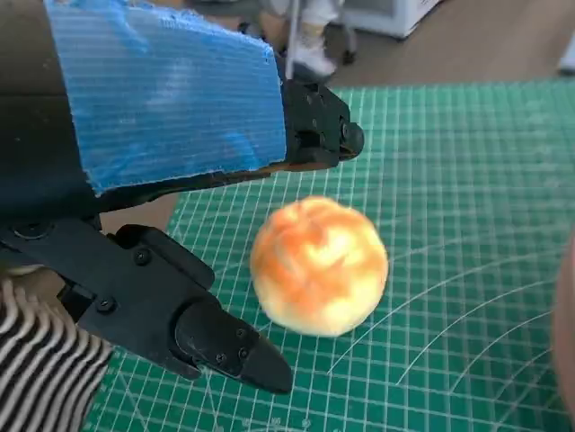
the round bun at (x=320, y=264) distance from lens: 17.3 centimetres
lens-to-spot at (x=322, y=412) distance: 17.9 centimetres
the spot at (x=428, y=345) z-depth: 18.6 centimetres
